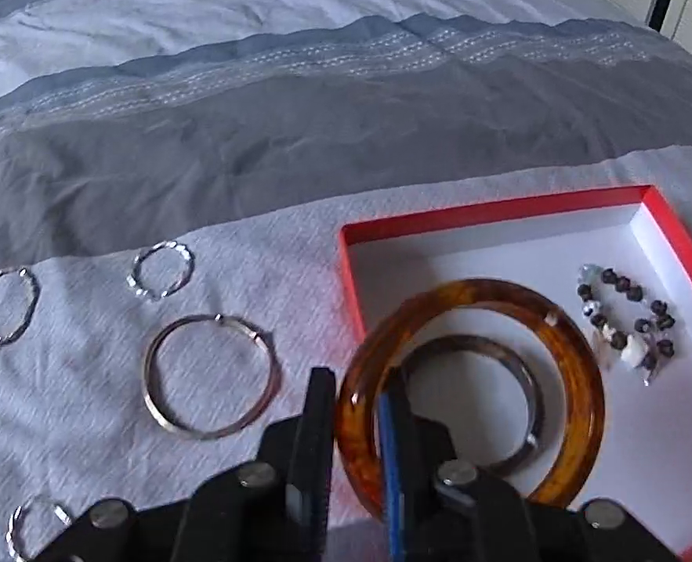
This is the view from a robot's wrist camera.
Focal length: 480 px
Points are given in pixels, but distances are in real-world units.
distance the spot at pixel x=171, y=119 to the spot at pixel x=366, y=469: 332 mm
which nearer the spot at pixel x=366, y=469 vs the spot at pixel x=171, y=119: the spot at pixel x=366, y=469
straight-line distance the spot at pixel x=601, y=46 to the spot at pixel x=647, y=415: 453 mm
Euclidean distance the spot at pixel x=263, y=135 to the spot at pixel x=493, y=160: 166 mm
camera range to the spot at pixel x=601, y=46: 464 mm
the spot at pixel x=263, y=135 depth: 335 mm
